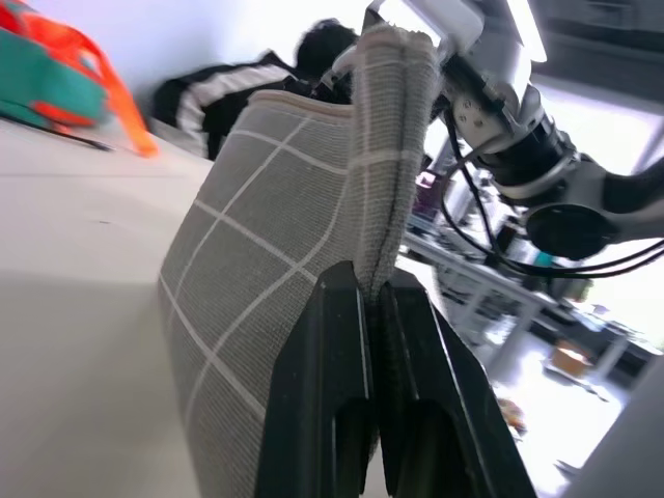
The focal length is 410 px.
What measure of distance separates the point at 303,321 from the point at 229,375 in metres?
0.060

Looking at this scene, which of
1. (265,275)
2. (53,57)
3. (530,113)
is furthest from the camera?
(53,57)

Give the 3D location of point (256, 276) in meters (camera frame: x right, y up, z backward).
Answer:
(-0.024, -0.008, -0.136)

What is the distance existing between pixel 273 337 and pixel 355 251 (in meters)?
0.043

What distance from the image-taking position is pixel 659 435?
0.171 metres

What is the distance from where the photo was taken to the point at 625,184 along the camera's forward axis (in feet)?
1.050

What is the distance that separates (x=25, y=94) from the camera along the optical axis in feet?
1.543

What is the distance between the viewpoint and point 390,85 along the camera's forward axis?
86mm

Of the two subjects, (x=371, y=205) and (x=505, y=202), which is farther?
(x=505, y=202)

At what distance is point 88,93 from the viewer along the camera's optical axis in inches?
20.35

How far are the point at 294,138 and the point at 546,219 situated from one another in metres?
0.248

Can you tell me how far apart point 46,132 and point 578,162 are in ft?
1.756

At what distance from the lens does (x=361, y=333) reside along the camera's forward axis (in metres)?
0.065

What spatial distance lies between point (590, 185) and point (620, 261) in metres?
0.094

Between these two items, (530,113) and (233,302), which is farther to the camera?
(530,113)

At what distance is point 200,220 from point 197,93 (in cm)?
84.5

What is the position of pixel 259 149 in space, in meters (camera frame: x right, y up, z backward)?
(-0.030, 0.044, -0.180)

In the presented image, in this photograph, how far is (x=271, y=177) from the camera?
16.2 cm

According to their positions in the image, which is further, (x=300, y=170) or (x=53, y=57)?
(x=53, y=57)

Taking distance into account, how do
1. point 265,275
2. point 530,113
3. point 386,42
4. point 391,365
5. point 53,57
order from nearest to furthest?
point 391,365 → point 386,42 → point 265,275 → point 530,113 → point 53,57

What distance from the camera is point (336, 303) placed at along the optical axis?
6.9 centimetres

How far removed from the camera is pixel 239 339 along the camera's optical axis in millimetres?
124

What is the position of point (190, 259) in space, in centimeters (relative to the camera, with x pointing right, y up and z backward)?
(-6.4, -0.4, -18.9)
